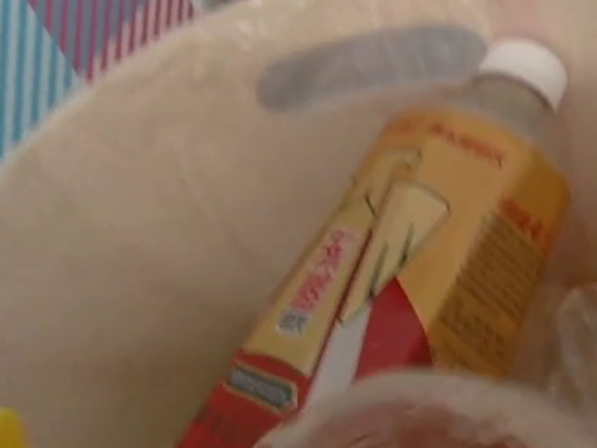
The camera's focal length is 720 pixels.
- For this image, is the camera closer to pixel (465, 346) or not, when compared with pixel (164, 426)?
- yes
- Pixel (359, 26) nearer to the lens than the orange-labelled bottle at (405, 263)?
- no
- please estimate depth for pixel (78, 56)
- 0.339m
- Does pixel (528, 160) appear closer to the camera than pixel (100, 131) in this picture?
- yes
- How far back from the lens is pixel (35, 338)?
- 0.244m
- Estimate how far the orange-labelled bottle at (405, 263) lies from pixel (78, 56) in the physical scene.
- 0.216m
